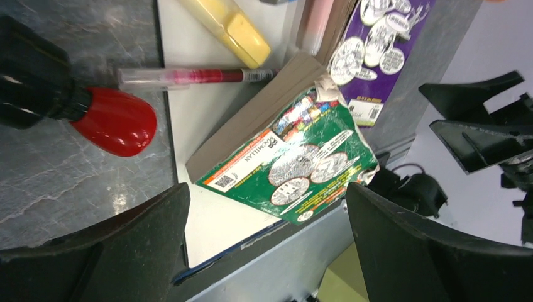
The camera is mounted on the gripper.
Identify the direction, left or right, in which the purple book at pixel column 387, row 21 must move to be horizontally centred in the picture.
Left.
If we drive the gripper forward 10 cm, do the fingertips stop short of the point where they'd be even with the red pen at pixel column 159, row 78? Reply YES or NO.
NO.
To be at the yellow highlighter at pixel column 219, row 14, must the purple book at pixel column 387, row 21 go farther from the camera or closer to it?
Closer.
